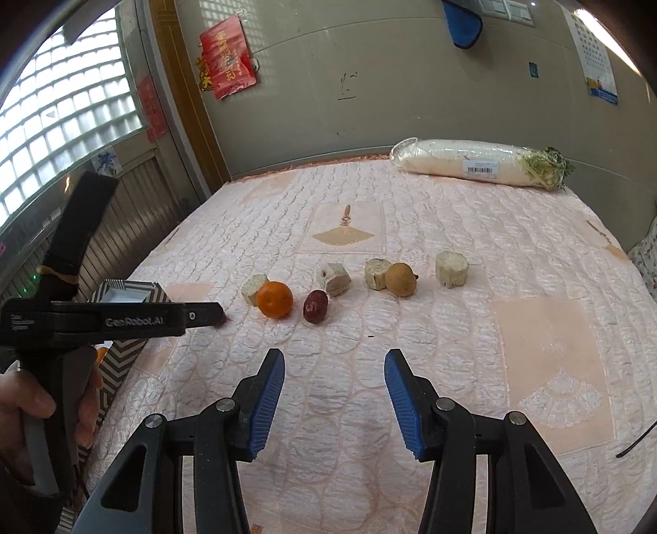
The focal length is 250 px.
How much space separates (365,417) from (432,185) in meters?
0.353

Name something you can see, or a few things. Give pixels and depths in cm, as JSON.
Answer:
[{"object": "striped box", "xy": [131, 287], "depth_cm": 29.4}, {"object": "wrapped white radish", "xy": [480, 163], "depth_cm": 30.7}]

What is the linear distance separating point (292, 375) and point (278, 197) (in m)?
0.360

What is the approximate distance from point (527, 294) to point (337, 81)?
67.9cm

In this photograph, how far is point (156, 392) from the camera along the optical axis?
18.1 centimetres

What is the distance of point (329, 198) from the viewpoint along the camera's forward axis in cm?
39.0

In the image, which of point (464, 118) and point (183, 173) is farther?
point (183, 173)

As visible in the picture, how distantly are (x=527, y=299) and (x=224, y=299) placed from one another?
298mm

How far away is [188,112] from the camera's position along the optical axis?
0.559 meters

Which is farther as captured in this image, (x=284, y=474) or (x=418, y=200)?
(x=418, y=200)

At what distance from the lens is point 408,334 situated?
17.9 centimetres

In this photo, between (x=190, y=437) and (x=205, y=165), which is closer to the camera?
(x=190, y=437)

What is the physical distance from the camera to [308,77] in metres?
0.511

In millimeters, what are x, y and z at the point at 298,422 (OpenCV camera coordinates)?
(-20, 85, 148)

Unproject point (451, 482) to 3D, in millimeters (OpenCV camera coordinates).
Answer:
(30, 47, 44)

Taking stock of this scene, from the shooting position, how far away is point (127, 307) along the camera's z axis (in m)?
0.102

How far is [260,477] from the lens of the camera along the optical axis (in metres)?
0.122

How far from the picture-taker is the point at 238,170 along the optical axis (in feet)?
2.530
